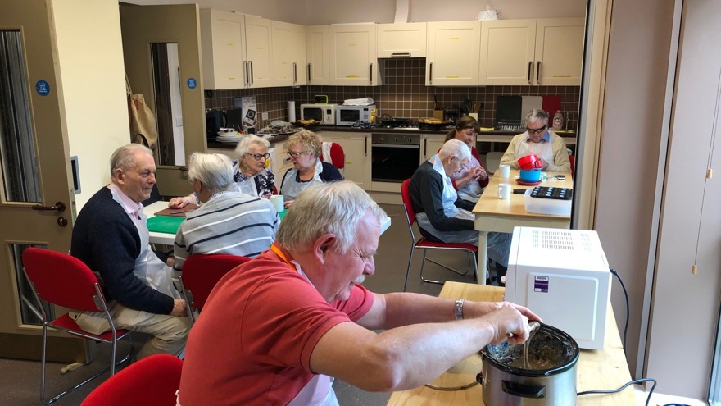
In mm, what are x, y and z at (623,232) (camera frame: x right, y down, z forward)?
(1153, 129, 2457)

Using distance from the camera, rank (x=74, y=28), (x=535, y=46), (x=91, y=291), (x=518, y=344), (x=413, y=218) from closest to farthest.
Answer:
(x=518, y=344), (x=91, y=291), (x=74, y=28), (x=413, y=218), (x=535, y=46)

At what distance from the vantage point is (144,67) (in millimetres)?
4242

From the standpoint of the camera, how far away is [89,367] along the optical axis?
9.80 feet

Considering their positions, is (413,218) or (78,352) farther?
(413,218)

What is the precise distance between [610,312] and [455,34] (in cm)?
491

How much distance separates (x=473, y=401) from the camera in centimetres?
139

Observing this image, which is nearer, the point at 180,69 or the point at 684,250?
the point at 684,250

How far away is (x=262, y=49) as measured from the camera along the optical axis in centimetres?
571

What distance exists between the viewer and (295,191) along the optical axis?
12.3ft

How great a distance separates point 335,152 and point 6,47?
2.67 metres

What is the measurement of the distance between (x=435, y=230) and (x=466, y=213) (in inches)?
14.0

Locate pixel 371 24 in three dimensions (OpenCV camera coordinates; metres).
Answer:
(0.13, -2.06, 6.45)

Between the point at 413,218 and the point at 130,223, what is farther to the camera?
the point at 413,218

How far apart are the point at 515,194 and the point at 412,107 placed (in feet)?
11.5

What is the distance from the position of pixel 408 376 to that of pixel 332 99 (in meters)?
6.47

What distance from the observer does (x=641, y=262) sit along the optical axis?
2.46 m

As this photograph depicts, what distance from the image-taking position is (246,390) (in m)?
1.11

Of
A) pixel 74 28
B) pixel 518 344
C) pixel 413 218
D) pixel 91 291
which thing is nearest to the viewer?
pixel 518 344

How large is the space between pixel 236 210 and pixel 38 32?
1.30 meters

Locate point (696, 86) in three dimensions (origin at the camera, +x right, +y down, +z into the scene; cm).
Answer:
(132, -46, 221)

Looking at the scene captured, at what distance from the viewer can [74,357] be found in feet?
9.91

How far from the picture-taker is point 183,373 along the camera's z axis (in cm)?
122
